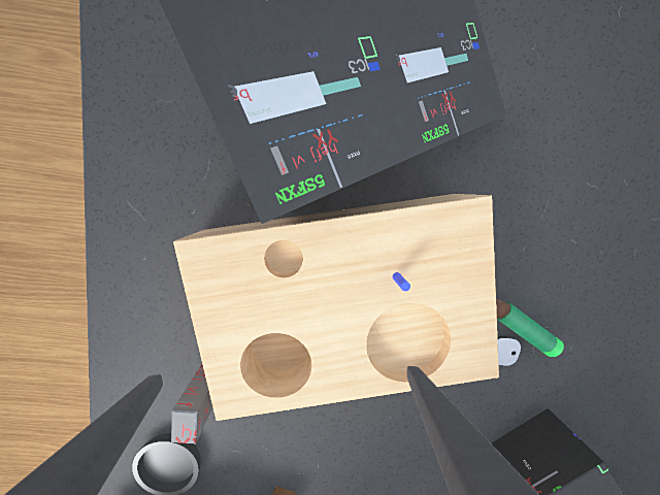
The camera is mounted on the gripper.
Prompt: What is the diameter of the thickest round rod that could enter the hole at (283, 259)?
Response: about 2.3 cm

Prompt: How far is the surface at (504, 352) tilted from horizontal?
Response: about 0°

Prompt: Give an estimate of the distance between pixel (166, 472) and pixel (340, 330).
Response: about 21.3 cm

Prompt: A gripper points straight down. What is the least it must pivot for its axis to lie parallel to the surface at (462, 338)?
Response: about 90°

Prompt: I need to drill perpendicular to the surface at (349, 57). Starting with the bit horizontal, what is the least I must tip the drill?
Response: about 58°

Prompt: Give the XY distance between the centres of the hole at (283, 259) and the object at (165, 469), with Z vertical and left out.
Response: about 21.2 cm

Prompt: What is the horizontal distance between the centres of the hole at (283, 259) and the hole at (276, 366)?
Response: about 7.0 cm

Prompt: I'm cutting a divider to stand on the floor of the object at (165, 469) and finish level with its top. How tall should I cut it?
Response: about 0.8 cm

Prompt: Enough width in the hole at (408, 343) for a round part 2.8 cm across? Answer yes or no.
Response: yes

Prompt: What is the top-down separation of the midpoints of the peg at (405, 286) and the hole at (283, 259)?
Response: about 6.9 cm

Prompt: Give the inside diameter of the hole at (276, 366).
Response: about 4.5 cm

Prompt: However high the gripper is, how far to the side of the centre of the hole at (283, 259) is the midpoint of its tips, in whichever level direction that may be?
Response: about 1.6 cm

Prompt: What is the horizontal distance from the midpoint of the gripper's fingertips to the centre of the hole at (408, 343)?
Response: about 8.0 cm

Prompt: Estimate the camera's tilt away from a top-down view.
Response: about 11°

